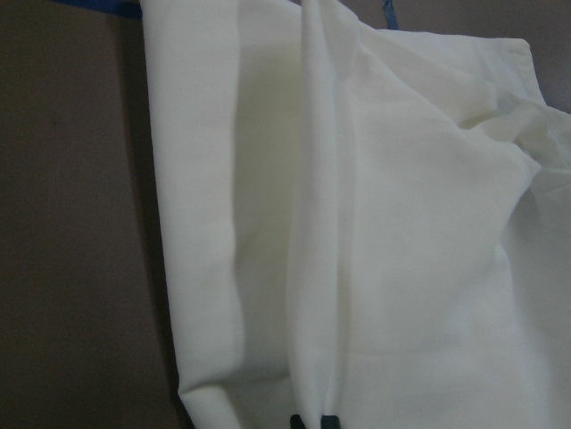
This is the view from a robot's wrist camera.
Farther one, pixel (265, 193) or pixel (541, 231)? pixel (541, 231)
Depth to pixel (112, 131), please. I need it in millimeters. ~179 millimetres
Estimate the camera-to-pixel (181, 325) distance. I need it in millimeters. ~163 millimetres
